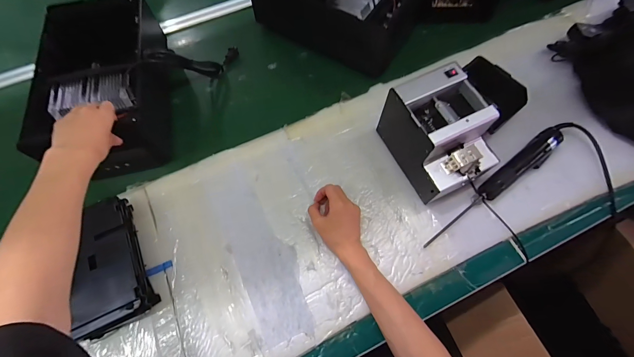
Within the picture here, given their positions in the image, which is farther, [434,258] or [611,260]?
[611,260]

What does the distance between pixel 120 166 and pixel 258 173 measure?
0.884 ft

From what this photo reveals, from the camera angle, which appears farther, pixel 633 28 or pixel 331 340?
pixel 633 28

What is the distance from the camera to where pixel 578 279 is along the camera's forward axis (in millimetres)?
1003

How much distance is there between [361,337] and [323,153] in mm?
333

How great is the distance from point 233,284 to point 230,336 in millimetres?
79

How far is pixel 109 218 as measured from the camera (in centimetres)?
47.7

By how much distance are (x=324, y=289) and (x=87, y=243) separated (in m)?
0.382

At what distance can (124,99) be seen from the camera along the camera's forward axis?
53.2 cm

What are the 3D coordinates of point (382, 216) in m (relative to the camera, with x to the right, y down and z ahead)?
(0.120, 0.071, 0.541)

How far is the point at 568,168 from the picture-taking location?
554mm

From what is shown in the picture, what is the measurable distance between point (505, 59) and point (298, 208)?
0.596 meters

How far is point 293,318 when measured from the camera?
47.9 cm

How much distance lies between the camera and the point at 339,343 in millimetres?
474

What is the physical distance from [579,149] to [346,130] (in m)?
0.445

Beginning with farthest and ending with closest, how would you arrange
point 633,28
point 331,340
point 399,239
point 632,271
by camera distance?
point 632,271 > point 633,28 > point 399,239 > point 331,340

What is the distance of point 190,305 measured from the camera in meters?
0.487

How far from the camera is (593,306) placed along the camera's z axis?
0.996 meters

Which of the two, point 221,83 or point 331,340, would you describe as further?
point 221,83

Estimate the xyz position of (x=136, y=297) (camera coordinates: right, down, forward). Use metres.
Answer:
(-0.270, 0.178, 0.439)

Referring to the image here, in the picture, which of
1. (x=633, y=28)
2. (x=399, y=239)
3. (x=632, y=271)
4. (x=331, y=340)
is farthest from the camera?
(x=632, y=271)

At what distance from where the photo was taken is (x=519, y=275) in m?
1.186

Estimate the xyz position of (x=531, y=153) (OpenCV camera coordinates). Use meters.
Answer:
(0.400, -0.046, 0.548)
